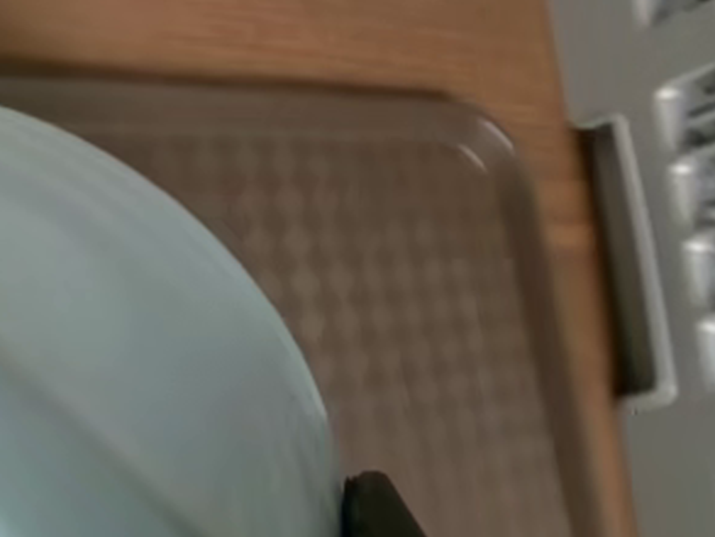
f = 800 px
[request] From the camera, how far is the spot at pixel (350, 447)? Answer in cm. Return JSON.
[reply] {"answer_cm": 33.4}
[request] Find the distance between the spot at pixel (579, 535) and the camera. Answer in cm. Return JSON.
[reply] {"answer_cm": 39.2}
[request] i need the depth for the spot at pixel (572, 20)
Answer in cm. Return JSON.
[reply] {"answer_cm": 45.3}
[request] How far do you reckon the spot at pixel (579, 535) is from the spot at pixel (391, 330)? Answer in cm. Return JSON.
[reply] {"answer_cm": 14.1}
